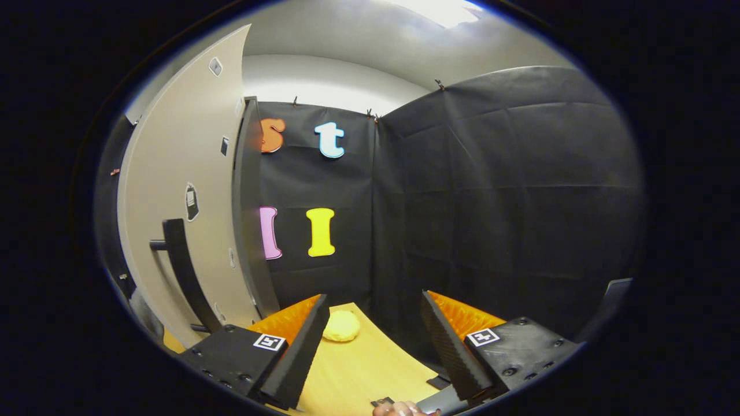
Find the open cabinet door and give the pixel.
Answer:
(178,190)

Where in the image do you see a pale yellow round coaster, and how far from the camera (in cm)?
[341, 326], 49.0 cm

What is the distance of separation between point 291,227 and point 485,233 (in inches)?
31.18

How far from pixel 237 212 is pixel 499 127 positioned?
2.575 feet

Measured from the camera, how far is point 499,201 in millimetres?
484

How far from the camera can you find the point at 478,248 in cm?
53.7

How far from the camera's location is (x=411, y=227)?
2.617 feet

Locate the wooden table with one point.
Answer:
[358, 369]

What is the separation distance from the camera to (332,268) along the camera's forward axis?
0.90 m

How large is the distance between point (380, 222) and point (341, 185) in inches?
11.75

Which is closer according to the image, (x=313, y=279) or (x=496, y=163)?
(x=496, y=163)

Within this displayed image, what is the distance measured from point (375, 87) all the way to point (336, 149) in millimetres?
778

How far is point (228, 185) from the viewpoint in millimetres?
262

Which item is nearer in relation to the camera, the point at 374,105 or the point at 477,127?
the point at 477,127

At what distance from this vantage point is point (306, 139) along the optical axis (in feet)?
2.73

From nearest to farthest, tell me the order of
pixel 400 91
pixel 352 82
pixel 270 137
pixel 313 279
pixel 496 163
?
pixel 496 163, pixel 270 137, pixel 313 279, pixel 352 82, pixel 400 91

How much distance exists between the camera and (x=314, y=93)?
2.876ft

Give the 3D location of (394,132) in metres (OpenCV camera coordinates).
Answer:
(0.124, -0.491, 0.904)

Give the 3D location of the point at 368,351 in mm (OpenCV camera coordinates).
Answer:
(-9, 501, 431)

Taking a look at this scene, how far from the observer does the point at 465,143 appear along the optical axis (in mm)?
574
